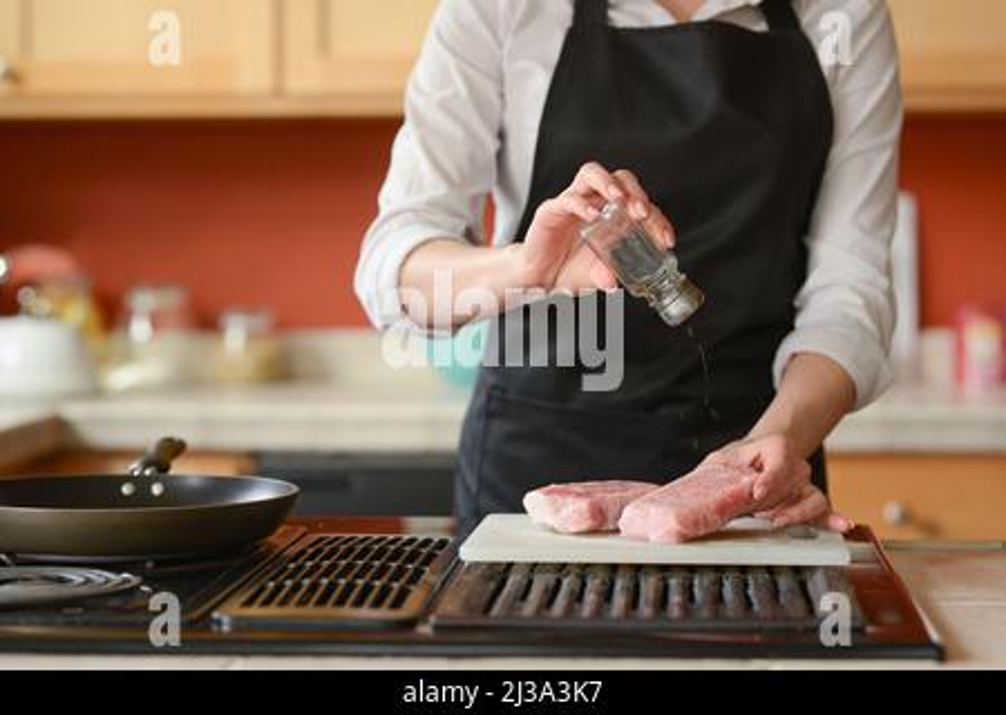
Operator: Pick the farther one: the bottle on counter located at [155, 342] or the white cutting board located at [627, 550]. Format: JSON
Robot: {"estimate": "bottle on counter"}
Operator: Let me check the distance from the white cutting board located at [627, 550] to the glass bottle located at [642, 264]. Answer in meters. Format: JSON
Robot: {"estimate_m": 0.20}
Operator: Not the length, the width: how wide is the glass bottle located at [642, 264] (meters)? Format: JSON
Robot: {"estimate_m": 0.04}
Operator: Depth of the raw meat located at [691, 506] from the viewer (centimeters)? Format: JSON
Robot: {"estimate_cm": 170}
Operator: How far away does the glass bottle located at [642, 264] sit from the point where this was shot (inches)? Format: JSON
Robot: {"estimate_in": 67}
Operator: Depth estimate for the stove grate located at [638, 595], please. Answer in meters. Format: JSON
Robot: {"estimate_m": 1.57}
